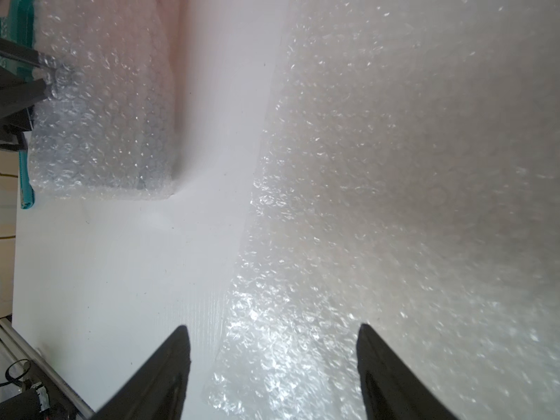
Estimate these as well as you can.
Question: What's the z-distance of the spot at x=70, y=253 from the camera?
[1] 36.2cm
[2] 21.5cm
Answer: [1]

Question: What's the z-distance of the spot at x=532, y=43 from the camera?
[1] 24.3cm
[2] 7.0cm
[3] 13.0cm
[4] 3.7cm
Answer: [3]

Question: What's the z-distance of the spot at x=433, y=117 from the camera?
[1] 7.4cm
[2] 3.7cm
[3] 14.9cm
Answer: [3]

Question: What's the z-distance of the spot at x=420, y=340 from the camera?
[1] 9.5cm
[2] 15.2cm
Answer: [2]

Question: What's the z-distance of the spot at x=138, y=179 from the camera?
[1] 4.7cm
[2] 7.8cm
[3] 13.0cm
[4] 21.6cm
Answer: [4]

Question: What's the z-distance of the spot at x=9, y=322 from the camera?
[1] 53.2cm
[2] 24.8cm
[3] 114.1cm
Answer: [1]

